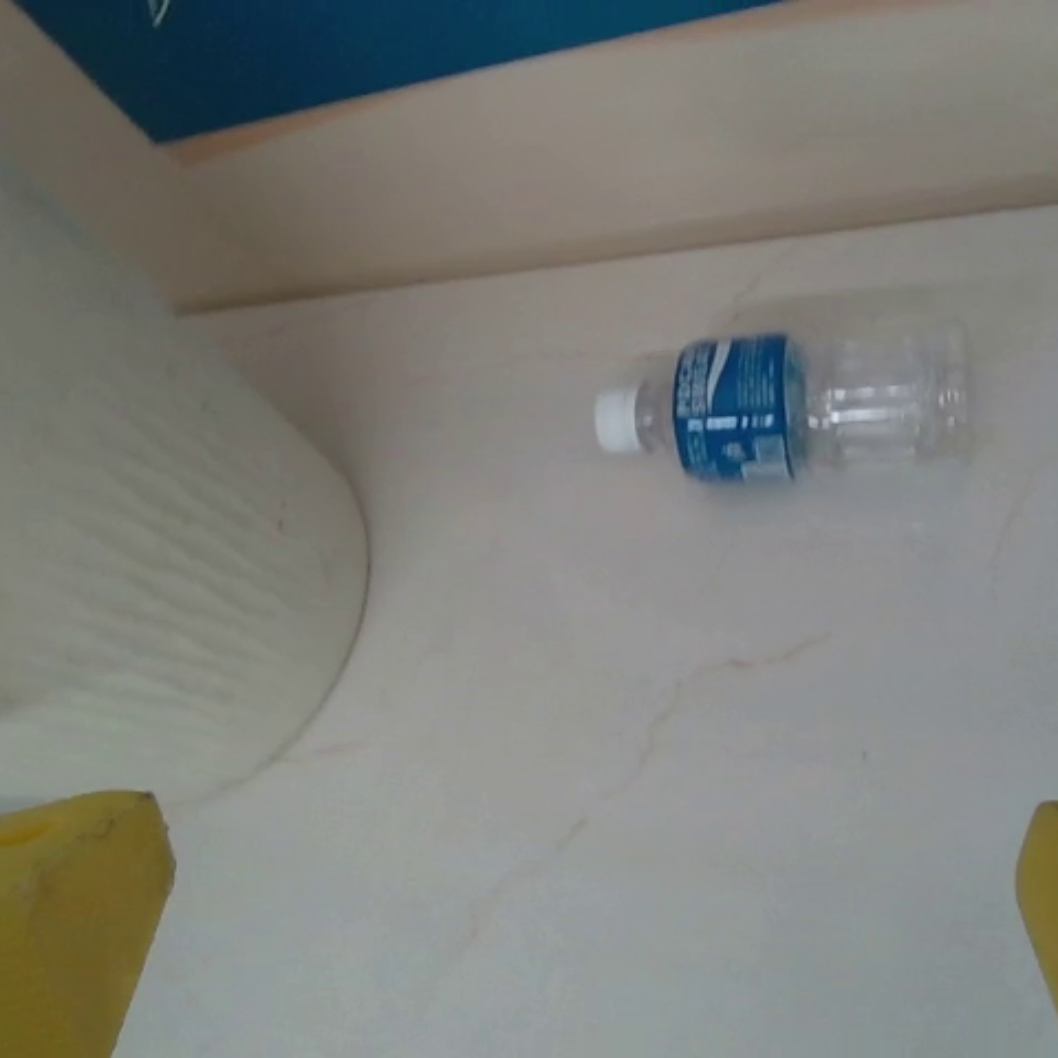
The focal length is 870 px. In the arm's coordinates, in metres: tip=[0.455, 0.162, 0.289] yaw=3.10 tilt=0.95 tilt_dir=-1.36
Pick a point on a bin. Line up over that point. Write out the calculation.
Bin: at (120, 576)
Going straight down, the gripper lands at: (823, 910)
Gap right in the image ≈ -0.218 m
Gap up in the image ≈ 0.104 m
Image right, in the arm's axes = (cos(yaw), sin(yaw)) = (cos(3.10), sin(3.10)) = (-0.999, 0.042)
Image up, in the arm's axes = (-sin(yaw), cos(yaw)) = (-0.042, -0.999)
Move = gap right × image right + gap up × image up = -0.218 × (-0.999, 0.042) + 0.104 × (-0.042, -0.999) = (0.213, -0.113) m
Target = tip + move = (0.455, 0.162) + (0.213, -0.113) = (0.668, 0.049) m
Length of the move = √(0.213² + (-0.113)²) = 0.241 m
Lined up before the move (within 0.02 m)? 0.241 ≥ 0.02, so no
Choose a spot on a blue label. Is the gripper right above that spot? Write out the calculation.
Blue label: at (732, 404)
Going straight down, the gripper lands at: (823, 910)
Gap right in the image ≈ -0.011 m
Gap up in the image ≈ 0.190 m
Image right, in the arm's axes = (cos(yaw), sin(yaw)) = (cos(3.10), sin(3.10)) = (-0.999, 0.042)
Image up, in the arm's axes = (-sin(yaw), cos(yaw)) = (-0.042, -0.999)
Move = gap right × image right + gap up × image up = -0.011 × (-0.999, 0.042) + 0.190 × (-0.042, -0.999) = (0.003, -0.190) m
Target = tip + move = (0.455, 0.162) + (0.003, -0.190) = (0.458, -0.028) m
Length of the move = √(0.003² + (-0.190)²) = 0.190 m
Lined up (within 0.02 m)? 0.190 ≥ 0.02, so no
